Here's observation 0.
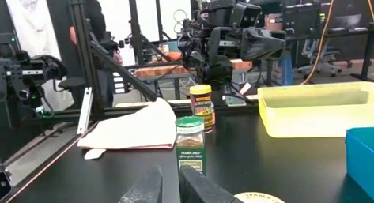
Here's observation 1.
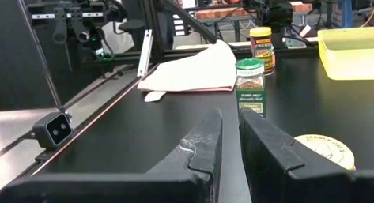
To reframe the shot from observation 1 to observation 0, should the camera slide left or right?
right
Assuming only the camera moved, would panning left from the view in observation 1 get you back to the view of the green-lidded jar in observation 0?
no
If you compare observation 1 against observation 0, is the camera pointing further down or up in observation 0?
up
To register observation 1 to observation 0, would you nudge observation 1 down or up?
down
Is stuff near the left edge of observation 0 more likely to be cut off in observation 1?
no
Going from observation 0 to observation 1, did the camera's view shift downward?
yes
